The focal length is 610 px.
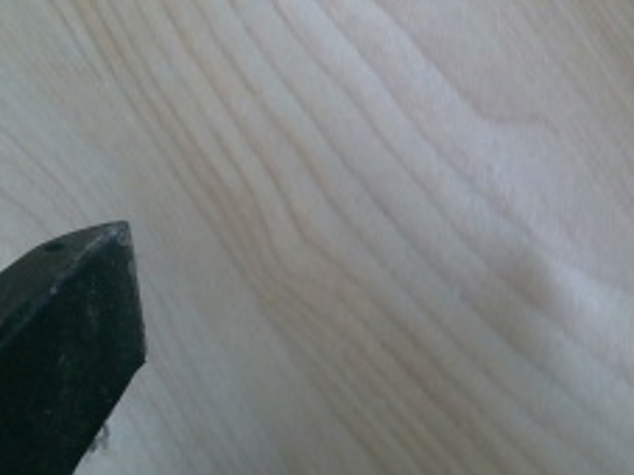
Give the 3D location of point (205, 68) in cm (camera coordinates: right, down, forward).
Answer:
(-2.7, -4.2, 15.3)

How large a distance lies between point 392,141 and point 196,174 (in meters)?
0.049

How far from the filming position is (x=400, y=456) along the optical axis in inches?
5.76

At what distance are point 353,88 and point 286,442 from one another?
3.45 inches

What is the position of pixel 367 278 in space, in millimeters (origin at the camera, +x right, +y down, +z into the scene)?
(13, 10, 148)

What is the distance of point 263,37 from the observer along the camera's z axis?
0.499 feet

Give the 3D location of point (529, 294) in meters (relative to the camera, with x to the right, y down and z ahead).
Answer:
(0.052, 0.014, 0.144)

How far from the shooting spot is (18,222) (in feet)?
0.515

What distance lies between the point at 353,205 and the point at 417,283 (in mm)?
25

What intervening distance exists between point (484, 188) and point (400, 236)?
24 millimetres

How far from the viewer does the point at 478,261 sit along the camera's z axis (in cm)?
14.6

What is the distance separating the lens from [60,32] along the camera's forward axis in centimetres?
15.7

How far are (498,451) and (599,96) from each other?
3.58 inches

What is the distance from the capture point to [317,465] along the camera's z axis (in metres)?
0.148

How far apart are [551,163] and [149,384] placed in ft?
0.366

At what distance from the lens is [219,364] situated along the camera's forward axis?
15.1 centimetres

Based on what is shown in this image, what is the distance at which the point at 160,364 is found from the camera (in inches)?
6.02

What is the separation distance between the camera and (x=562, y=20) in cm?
14.5
